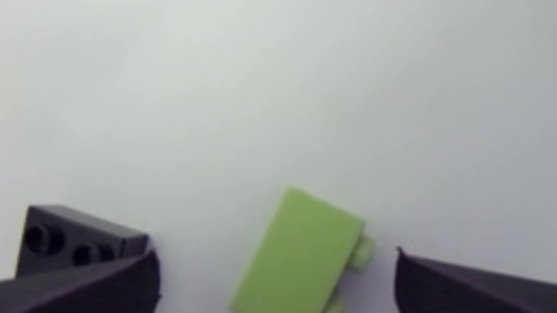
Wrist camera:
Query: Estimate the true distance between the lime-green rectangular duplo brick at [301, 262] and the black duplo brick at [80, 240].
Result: roughly 59 millimeters
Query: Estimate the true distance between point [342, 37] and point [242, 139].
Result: roughly 42 millimeters
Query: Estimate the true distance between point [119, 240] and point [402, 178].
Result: roughly 79 millimeters
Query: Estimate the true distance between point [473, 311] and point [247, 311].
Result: roughly 51 millimeters
